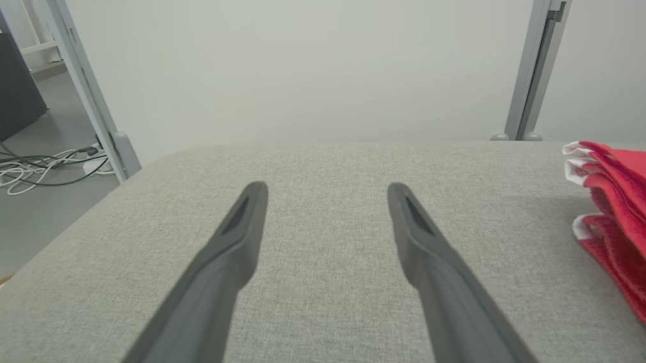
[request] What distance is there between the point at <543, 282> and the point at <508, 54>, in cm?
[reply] ~53.9 centimetres.
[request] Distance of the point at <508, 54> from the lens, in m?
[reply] ~0.587 metres.
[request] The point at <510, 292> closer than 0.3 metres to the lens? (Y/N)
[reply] Y.
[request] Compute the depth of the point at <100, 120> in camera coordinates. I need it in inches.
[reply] ~37.0 inches.
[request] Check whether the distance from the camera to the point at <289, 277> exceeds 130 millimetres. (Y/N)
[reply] Y.
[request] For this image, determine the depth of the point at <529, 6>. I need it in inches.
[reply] ~21.1 inches.
